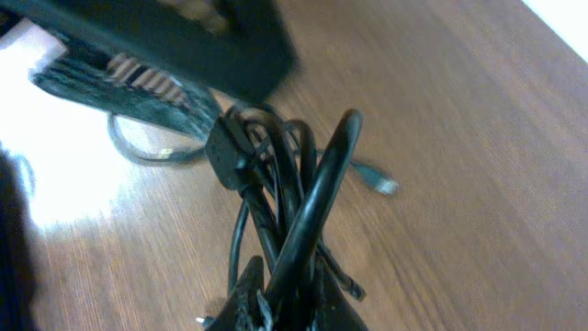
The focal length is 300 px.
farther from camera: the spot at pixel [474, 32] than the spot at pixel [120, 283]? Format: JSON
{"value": true}
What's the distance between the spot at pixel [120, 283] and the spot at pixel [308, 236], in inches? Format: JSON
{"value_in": 11.1}
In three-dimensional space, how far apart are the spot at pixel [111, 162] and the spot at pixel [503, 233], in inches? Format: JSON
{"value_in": 17.1}
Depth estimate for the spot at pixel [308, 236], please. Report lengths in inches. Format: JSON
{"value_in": 3.0}
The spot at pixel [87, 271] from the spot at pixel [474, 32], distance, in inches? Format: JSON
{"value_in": 22.2}
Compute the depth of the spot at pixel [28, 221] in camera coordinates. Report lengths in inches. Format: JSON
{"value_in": 11.8}
